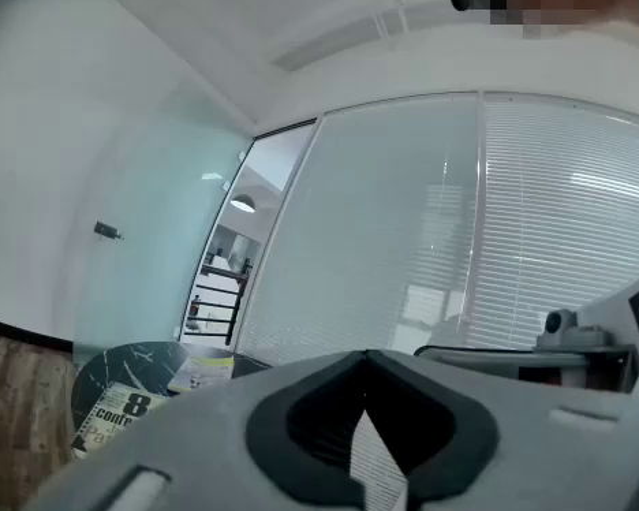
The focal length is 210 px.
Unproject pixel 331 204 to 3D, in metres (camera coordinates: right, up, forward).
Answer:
(0.057, 0.274, 1.084)

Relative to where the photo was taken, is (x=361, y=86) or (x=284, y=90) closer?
(x=361, y=86)

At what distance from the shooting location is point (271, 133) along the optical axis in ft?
6.10

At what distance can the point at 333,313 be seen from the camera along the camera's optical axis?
0.88 m

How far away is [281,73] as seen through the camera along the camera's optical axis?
2.06m

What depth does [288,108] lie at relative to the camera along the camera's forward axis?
175.4cm

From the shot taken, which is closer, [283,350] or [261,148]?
[283,350]

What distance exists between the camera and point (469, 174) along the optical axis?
2.278ft

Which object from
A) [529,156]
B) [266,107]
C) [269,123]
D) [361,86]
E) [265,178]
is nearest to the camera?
[529,156]

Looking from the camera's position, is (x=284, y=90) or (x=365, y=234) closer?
(x=365, y=234)

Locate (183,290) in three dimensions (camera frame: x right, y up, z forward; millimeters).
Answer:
(-1224, -306, 1747)

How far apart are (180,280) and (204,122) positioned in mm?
1391

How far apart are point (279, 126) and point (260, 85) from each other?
0.76m

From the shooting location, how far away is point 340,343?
81.7cm

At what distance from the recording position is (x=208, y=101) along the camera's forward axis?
5.103 feet

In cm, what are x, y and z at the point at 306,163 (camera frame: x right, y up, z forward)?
(-10.3, 62.1, 133.9)

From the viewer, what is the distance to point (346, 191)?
3.449ft

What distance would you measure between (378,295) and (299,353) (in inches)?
18.20

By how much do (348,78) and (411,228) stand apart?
5.040 feet

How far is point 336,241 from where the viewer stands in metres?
0.99

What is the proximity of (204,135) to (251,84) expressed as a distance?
0.82 metres

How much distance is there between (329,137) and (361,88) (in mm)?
495

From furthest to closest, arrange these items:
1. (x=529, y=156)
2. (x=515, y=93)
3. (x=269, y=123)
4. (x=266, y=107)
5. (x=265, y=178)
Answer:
(x=265, y=178)
(x=266, y=107)
(x=269, y=123)
(x=515, y=93)
(x=529, y=156)
